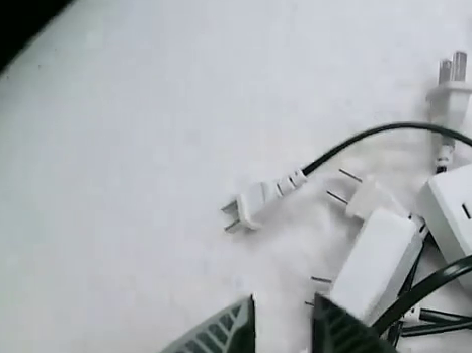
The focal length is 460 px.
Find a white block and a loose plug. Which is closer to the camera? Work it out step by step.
White block: pixel (378, 262), depth ~ 20.3 cm
Loose plug: pixel (257, 199), depth ~ 23.7 cm
Depths: 20.3 < 23.7
Answer: white block
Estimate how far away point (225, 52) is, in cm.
28.5
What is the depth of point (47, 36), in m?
0.35
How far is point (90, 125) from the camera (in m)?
0.31
